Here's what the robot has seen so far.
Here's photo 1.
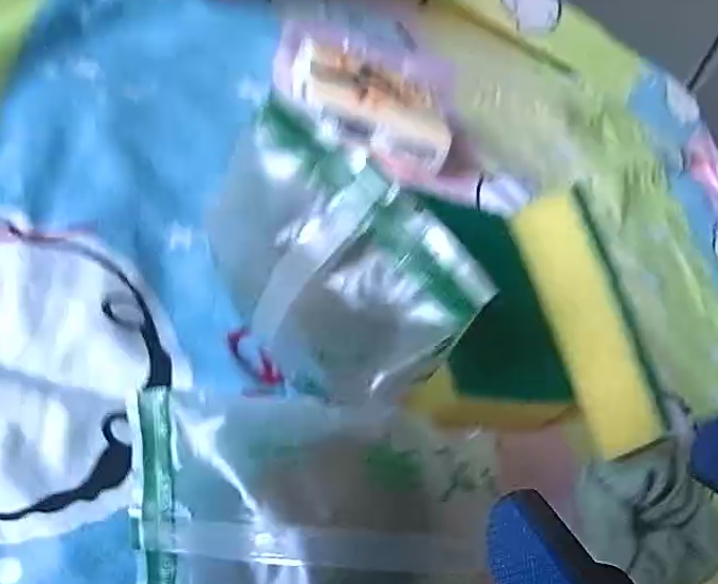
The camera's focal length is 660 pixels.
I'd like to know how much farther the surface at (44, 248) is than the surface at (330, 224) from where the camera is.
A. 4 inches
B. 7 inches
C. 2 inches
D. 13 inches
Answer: C.
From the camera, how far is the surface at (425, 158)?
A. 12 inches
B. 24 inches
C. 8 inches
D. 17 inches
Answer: A.
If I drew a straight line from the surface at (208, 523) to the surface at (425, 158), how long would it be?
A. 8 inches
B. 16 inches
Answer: A.
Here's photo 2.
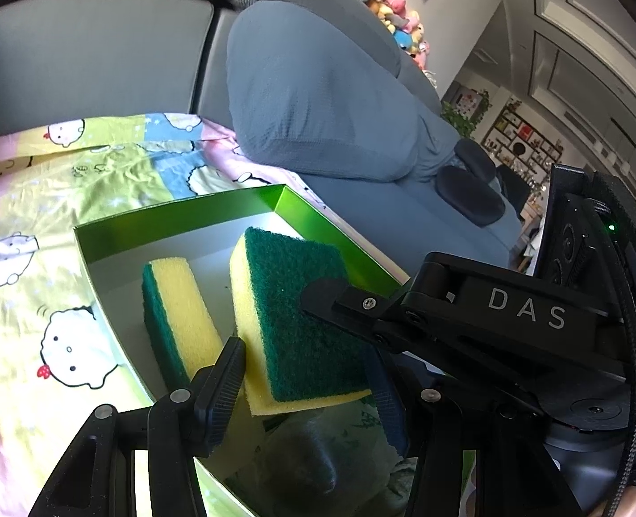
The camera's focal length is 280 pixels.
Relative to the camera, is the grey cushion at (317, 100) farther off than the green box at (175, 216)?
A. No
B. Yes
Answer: B.
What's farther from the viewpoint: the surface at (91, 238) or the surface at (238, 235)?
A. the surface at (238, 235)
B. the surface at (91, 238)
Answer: A.
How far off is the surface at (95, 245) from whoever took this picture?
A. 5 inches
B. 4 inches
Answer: A.
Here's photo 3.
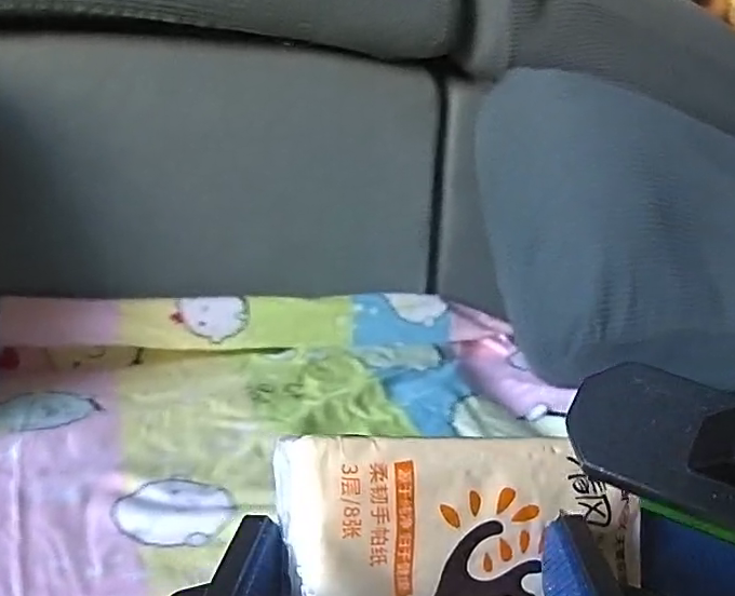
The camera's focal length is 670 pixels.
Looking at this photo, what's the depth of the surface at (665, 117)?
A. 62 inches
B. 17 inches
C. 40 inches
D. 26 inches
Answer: D.
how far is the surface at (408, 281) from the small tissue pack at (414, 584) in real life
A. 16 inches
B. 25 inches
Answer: B.
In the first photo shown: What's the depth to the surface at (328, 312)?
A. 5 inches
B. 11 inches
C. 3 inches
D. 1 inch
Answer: A.
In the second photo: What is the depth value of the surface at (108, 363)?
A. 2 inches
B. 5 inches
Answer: B.
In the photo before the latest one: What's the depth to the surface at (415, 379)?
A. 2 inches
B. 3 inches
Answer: B.
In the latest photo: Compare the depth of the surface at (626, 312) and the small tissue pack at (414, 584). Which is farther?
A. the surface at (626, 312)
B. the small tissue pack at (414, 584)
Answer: A.
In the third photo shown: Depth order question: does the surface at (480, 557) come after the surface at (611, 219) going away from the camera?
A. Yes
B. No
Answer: B.
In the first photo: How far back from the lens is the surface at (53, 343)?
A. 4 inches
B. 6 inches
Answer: B.
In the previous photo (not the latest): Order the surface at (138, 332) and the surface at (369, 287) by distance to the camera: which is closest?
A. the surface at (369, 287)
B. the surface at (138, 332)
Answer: B.
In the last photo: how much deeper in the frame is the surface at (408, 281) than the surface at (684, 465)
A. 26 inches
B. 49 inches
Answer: A.
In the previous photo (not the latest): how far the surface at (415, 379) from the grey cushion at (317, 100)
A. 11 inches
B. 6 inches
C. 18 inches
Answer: C.
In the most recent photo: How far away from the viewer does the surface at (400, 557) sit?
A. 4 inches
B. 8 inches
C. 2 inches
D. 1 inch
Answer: A.
